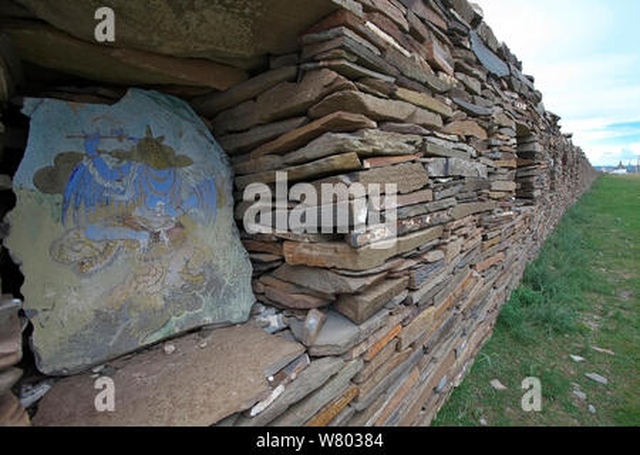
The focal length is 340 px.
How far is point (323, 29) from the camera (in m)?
0.588
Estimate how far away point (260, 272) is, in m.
0.768
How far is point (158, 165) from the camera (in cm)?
66.1
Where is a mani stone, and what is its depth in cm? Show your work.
Location: (123, 229)
Edges: (123, 98), (125, 351)
Size in pixels = √((125 - 123)² + (351 - 98)²) = 253 px
True size ≈ 45.0 cm
Distance = focal length × true size / size in pixels = 340 × 45.0 / 253 = 60.5 cm
